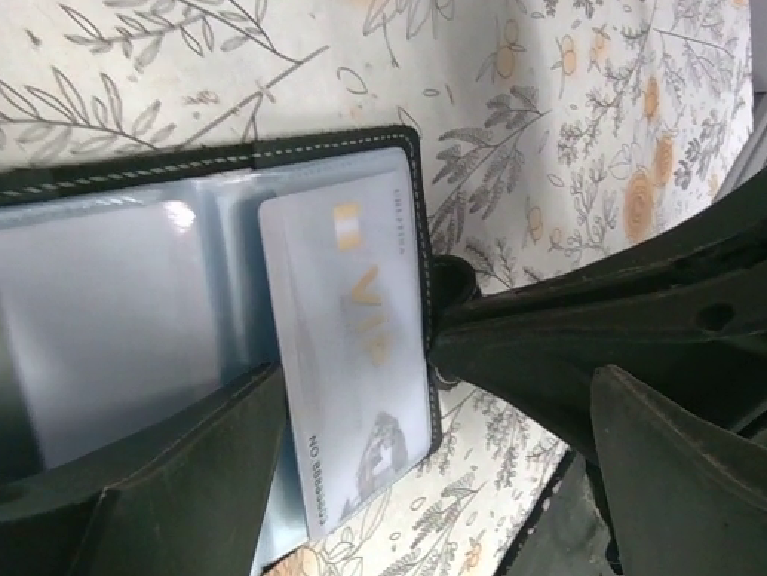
the card holder @ (46, 299) sideways correction: 2.7 inches to the left
